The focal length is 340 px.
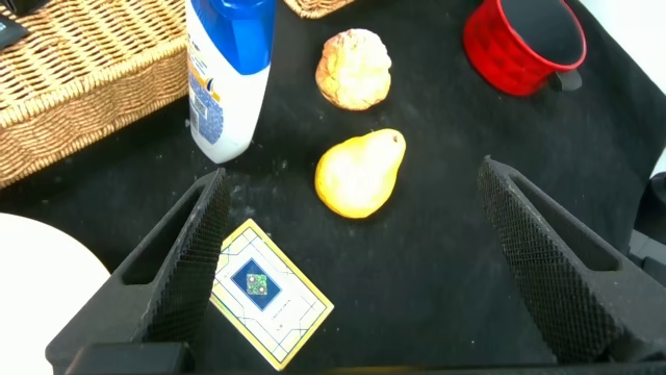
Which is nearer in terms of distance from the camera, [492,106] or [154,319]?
[154,319]

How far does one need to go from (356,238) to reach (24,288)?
23.3cm

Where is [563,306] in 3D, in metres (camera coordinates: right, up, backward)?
(0.056, -0.029, -0.079)

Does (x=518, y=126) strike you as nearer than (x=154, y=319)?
No

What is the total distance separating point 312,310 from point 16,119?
0.736 feet

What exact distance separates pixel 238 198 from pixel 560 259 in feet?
0.795

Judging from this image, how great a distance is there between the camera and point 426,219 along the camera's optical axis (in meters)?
0.339

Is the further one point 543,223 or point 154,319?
point 543,223

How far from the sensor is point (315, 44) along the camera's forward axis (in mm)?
368

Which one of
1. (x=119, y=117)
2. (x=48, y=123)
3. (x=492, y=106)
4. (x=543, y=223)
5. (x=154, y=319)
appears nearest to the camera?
(x=154, y=319)

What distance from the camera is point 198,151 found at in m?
0.285

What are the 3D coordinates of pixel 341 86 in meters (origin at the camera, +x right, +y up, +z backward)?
(0.015, 0.097, -0.328)

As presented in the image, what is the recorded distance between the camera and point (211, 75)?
0.188 m

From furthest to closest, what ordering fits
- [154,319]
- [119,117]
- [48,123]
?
[119,117], [48,123], [154,319]

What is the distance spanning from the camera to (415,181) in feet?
1.151

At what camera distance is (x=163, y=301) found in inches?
2.78

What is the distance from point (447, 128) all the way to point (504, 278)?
0.175 m

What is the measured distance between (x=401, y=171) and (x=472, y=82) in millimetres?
186

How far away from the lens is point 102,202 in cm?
24.8

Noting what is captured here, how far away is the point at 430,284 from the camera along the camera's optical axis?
0.316 metres

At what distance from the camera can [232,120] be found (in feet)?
0.711

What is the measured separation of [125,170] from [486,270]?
34.5 centimetres

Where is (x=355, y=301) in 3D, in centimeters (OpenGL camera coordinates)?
(2.5, -9.9, -28.7)
